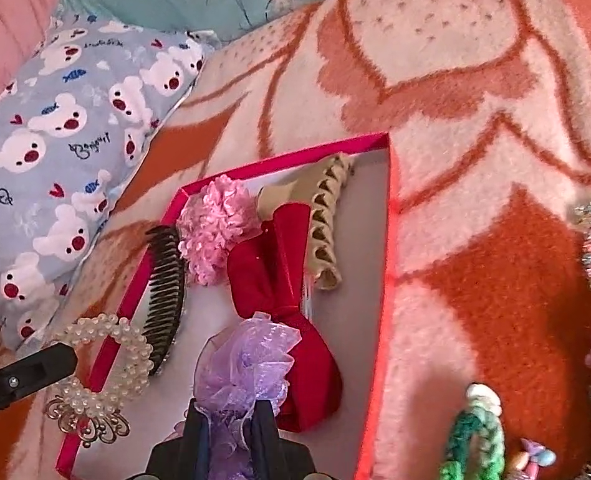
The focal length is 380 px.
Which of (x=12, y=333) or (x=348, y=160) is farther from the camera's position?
(x=12, y=333)

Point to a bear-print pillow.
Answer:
(44,158)

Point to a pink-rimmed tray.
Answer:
(381, 283)

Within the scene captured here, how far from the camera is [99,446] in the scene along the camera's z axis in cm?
22.4

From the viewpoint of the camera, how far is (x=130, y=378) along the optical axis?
182 mm

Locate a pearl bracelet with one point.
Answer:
(106, 376)

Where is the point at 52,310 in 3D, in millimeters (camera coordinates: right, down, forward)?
(-297, 78, 399)

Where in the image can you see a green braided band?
[470, 456]

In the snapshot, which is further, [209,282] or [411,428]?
[209,282]

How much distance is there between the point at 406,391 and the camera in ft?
0.606

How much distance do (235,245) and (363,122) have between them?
0.569 ft

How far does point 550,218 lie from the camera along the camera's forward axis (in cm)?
21.4

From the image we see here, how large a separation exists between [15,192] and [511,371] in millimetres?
501

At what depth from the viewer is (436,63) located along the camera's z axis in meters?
0.333

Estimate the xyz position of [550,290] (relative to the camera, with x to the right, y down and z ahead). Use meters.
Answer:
(0.149, 0.020, 0.187)

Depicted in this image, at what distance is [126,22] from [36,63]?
0.652 feet

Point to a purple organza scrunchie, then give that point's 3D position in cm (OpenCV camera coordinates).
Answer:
(246, 364), at (-1.6, 4.1, 12.0)

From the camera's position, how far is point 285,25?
18.04 inches

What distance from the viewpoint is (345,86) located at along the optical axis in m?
0.375

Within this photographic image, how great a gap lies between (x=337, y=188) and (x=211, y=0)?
1.378ft

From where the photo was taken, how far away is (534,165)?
0.788 ft

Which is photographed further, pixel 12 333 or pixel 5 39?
pixel 5 39
